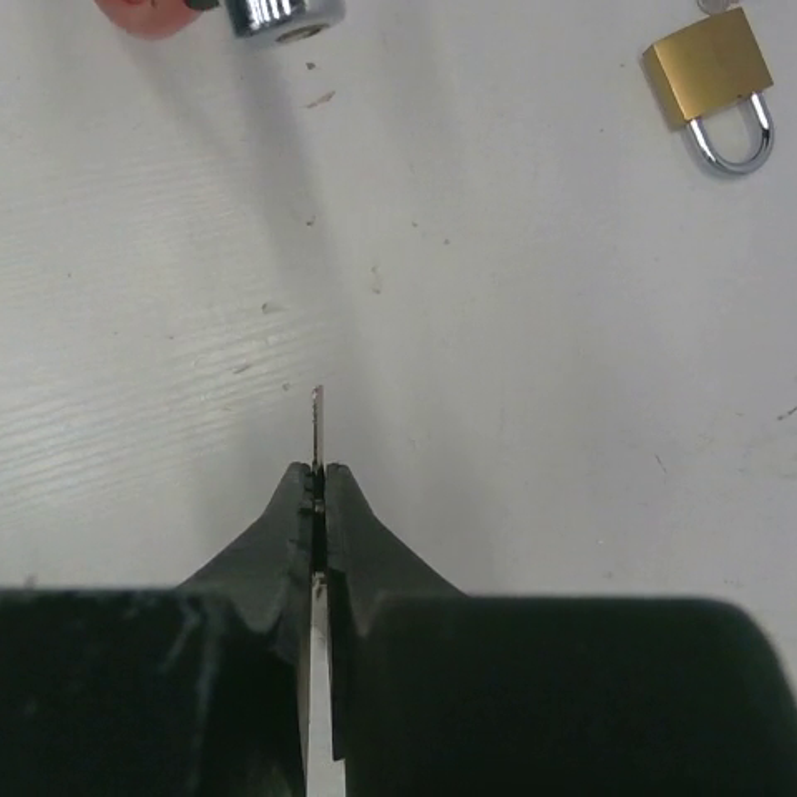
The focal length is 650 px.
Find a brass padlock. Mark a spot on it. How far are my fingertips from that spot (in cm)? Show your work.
Where the fingertips would meet: at (321, 479), depth ≈ 14.9 cm
Brass padlock: at (711, 67), depth ≈ 29.1 cm
Forward = object depth − fingertip depth = 29.1 − 14.9 = 14.2 cm
Right of the fingertips ≈ 17.6 cm
Down from the fingertips ≈ -17.0 cm
Total distance = √(forward² + right² + down²) = √(14.2² + 17.6² + (-17.0)²) = 28.3 cm
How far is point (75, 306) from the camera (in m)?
0.282
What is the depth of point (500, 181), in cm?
29.7
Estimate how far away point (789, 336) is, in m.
0.305
